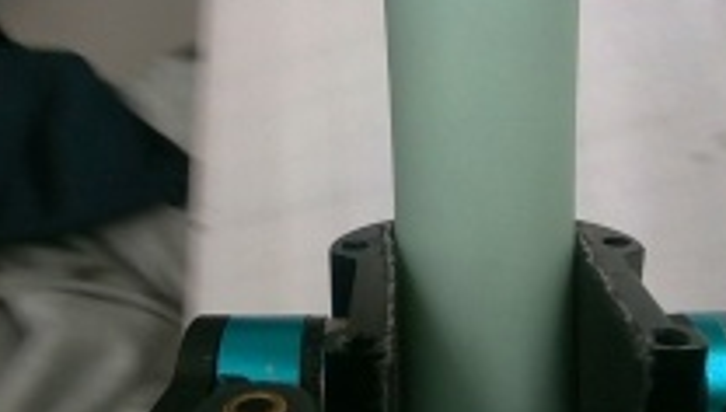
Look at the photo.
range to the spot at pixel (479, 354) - 7.6 cm
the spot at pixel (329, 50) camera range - 26.0 cm
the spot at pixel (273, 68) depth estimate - 26.6 cm
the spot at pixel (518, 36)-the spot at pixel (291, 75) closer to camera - the spot at pixel (518, 36)
